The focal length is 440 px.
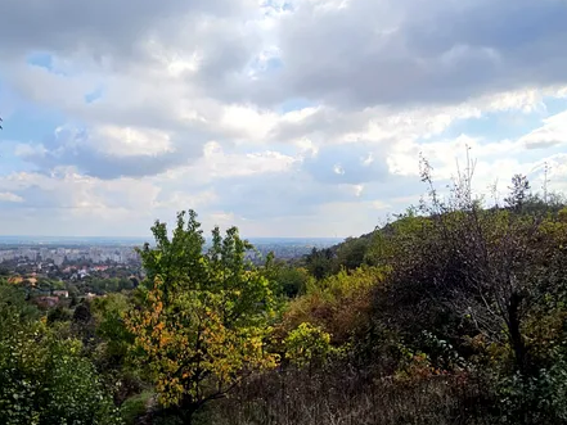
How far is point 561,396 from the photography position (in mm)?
5201

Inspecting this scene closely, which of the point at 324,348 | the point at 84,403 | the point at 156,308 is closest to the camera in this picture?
the point at 84,403

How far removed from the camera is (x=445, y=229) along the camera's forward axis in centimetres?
1016

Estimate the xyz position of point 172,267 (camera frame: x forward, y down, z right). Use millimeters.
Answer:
(10348, 1348, -2681)

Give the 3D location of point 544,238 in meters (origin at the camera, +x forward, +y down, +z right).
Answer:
(10.36, 0.62, 5.66)

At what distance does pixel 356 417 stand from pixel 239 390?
3.84 m

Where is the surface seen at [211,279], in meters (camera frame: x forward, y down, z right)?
(10.41, 1.63, -1.75)

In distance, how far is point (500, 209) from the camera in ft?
41.3

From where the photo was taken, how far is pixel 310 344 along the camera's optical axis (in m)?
10.5

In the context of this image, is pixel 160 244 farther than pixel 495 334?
Yes

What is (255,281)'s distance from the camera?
1045 centimetres

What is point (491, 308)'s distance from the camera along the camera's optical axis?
7186 mm

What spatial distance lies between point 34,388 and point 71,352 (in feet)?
3.95

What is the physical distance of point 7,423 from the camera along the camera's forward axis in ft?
13.3

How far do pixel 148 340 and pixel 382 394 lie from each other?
4110 mm

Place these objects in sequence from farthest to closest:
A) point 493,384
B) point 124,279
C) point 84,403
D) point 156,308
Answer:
point 124,279 → point 156,308 → point 493,384 → point 84,403

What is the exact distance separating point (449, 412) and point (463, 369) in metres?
2.03

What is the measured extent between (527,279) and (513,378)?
2312mm

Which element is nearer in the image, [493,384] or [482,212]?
[493,384]

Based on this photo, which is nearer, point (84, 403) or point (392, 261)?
point (84, 403)

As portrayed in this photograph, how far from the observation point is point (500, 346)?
7.38 m

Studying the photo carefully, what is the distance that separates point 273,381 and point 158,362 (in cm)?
248

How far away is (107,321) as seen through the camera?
405 inches
